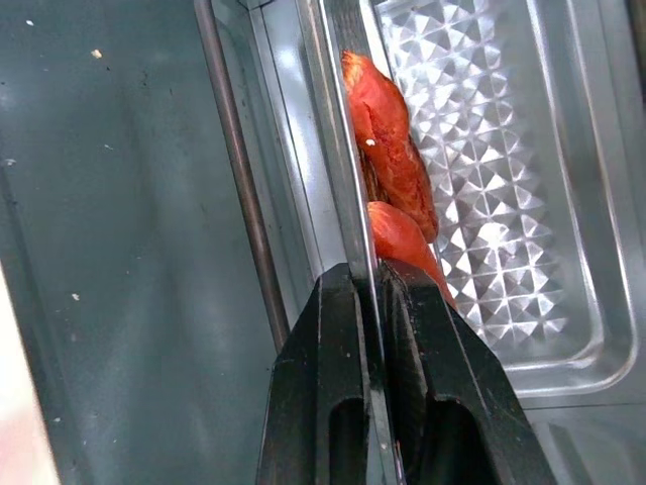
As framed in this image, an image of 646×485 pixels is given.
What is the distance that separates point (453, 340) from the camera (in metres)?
0.06

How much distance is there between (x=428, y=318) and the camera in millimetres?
67

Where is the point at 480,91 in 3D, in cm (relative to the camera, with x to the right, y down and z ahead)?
(8.0, -7.4, 19.3)

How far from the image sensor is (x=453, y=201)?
202 mm

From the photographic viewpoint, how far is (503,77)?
0.19 m

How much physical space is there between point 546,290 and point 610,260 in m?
0.03

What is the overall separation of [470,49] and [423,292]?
167 mm

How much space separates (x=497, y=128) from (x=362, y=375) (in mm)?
173

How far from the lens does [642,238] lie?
0.18 meters

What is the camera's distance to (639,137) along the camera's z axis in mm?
169

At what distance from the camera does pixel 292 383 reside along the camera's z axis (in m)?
0.06

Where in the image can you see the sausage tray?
(485, 193)

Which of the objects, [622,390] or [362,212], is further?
[622,390]

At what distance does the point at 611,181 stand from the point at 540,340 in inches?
3.24

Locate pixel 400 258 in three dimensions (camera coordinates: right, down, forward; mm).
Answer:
(19, 4, 90)

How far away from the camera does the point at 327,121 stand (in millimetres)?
82

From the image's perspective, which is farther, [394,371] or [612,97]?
[612,97]
